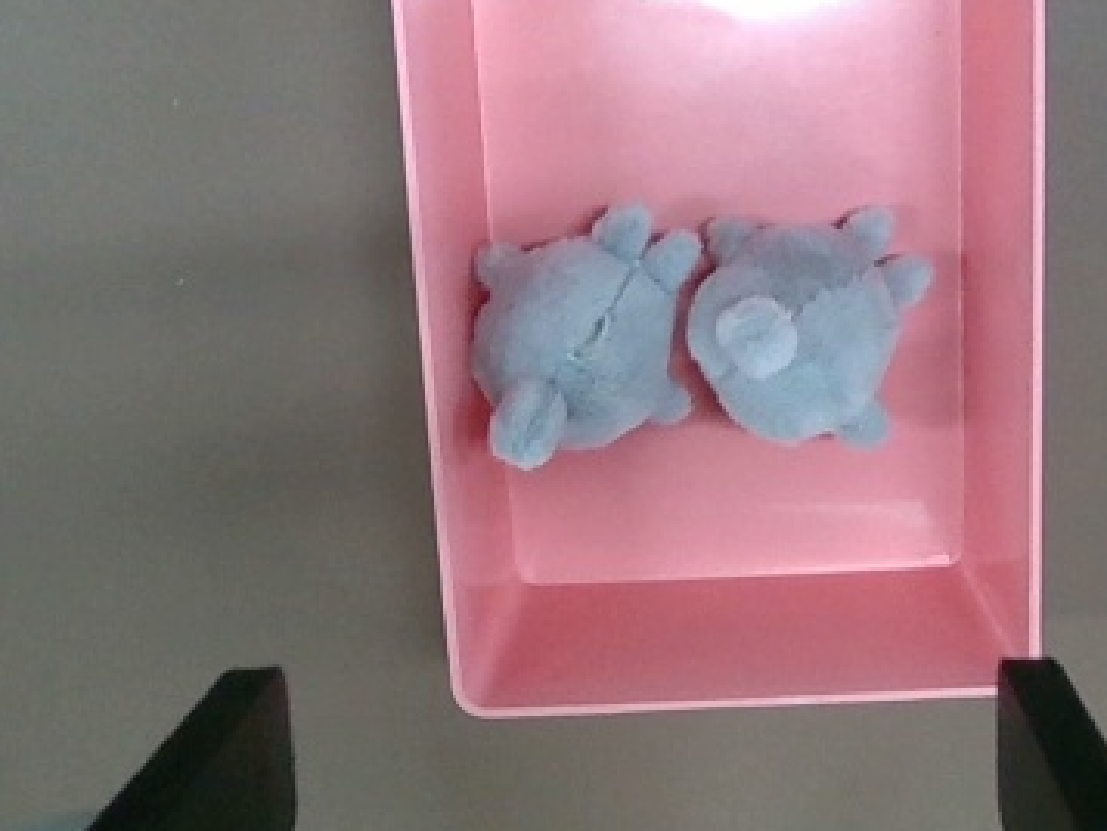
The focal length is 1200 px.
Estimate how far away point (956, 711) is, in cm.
60.0
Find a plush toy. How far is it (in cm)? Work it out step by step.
Position in the image: (575, 327)
Endpoints: (471, 368), (673, 308)
Span in the image = √((673 − 471)² + (368 − 308)²) = 211 px
Real span ≈ 9.0 cm
Distance from the camera = focal length × real span / span in the image = 1200 × 9.0 / 211 = 51.2 cm
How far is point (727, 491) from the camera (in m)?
0.58
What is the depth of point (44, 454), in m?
0.57
